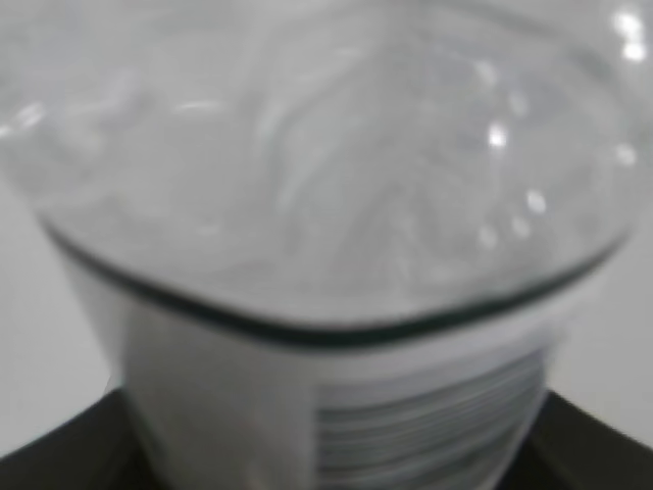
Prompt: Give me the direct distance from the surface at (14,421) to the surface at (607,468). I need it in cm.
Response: about 42 cm

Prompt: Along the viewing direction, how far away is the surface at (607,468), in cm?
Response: about 6 cm

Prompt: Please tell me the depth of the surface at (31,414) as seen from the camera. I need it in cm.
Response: about 38 cm

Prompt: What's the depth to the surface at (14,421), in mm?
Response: about 369 mm

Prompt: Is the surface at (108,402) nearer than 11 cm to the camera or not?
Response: yep

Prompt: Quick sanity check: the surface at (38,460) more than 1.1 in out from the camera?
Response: yep

